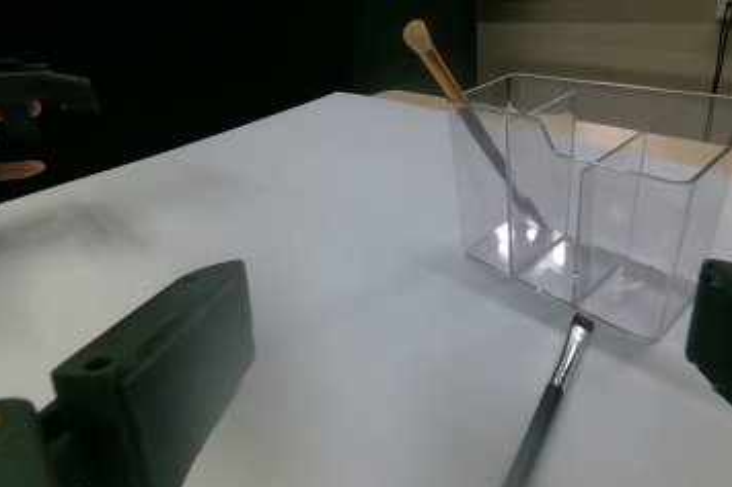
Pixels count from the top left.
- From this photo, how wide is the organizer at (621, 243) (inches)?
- Approx. 5.1 in
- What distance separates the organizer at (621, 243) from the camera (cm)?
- Approx. 19.3 cm
